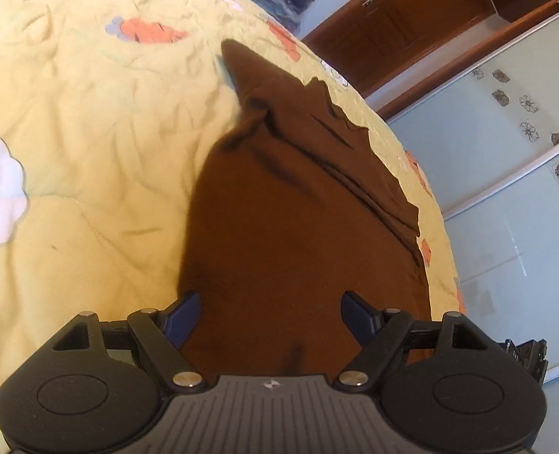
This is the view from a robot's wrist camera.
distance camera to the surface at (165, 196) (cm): 16
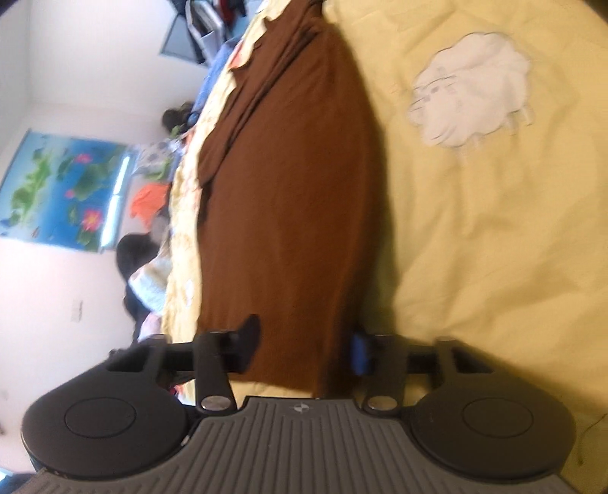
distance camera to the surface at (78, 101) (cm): 216
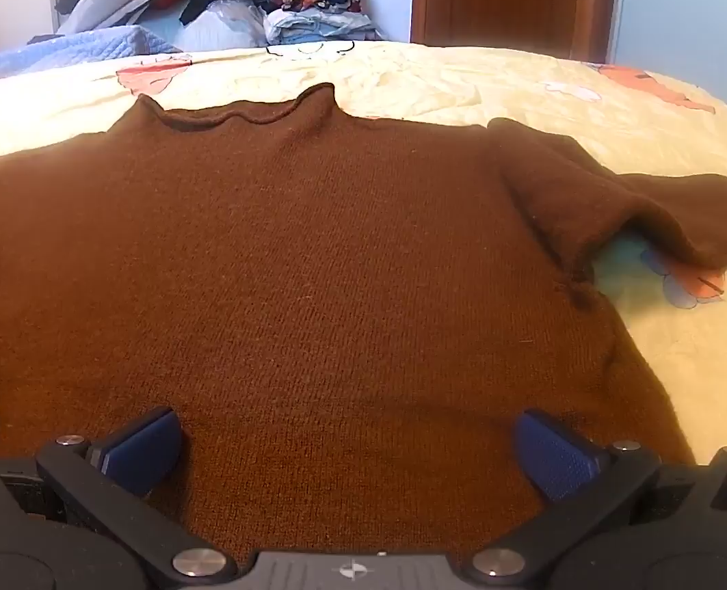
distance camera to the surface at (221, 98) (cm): 41
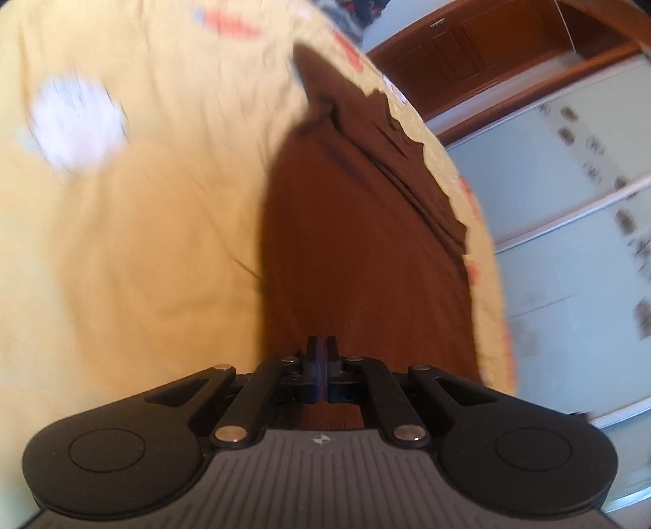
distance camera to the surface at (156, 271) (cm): 13
